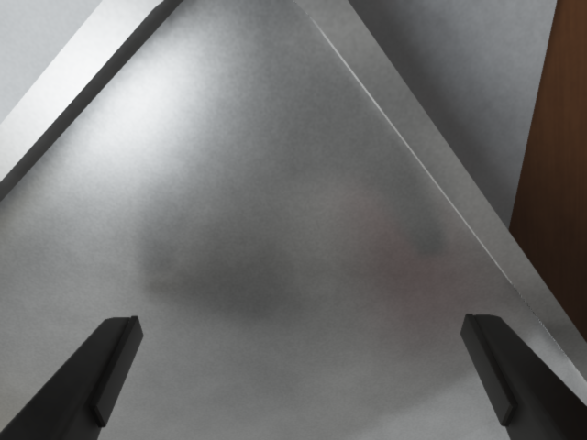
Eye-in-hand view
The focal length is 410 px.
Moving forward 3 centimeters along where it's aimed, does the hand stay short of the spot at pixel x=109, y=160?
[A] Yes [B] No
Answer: B
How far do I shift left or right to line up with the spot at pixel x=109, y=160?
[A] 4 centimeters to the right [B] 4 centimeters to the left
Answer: B
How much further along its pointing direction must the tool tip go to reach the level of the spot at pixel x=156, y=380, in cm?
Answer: 1 centimeter
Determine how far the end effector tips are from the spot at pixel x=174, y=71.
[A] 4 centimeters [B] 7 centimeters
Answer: B
